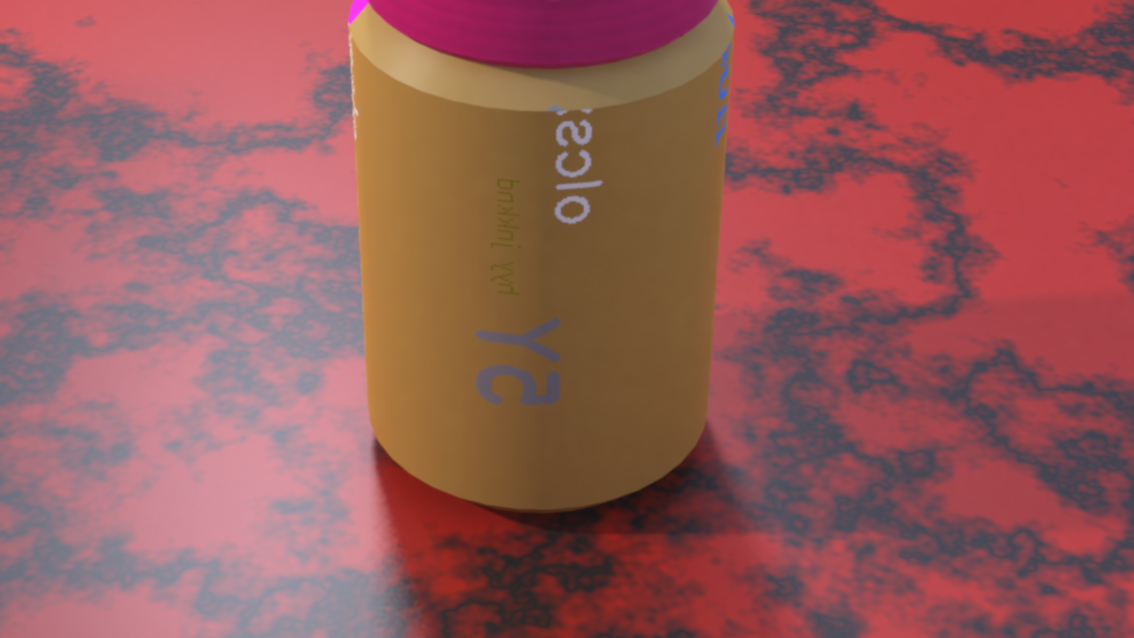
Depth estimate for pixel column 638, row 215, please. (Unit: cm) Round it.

34

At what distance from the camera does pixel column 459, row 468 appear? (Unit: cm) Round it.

37

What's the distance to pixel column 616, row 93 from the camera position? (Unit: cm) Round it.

33

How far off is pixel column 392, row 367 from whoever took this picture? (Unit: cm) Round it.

37

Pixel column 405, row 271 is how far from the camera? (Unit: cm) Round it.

36

